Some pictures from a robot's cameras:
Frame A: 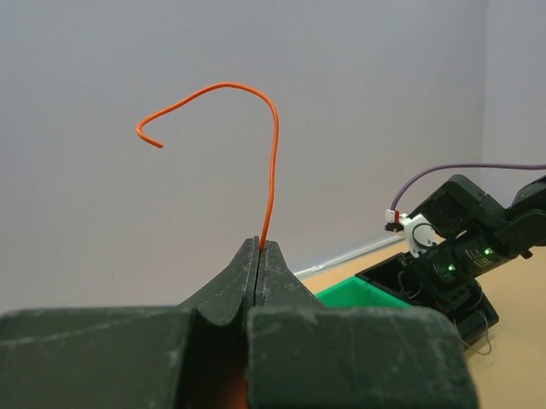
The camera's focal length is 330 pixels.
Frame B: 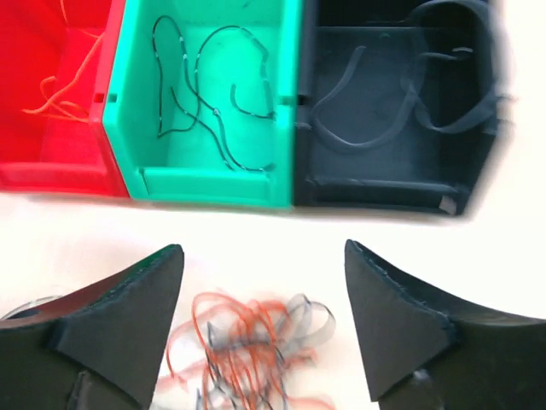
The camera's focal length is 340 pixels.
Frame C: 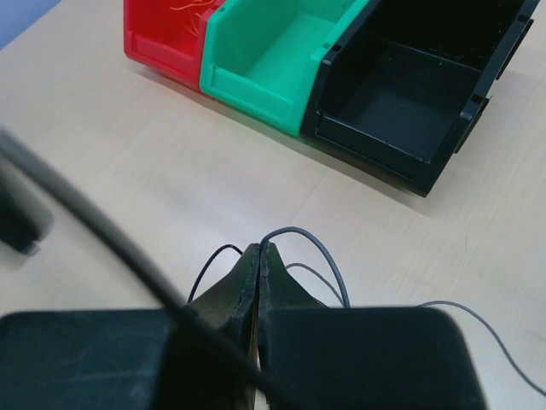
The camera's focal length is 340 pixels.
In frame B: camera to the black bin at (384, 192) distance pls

0.225 m

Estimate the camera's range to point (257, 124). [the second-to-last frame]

0.283 m

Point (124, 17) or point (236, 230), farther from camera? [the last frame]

point (124, 17)

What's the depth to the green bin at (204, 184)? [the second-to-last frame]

0.238 m

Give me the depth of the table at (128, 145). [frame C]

0.361 m

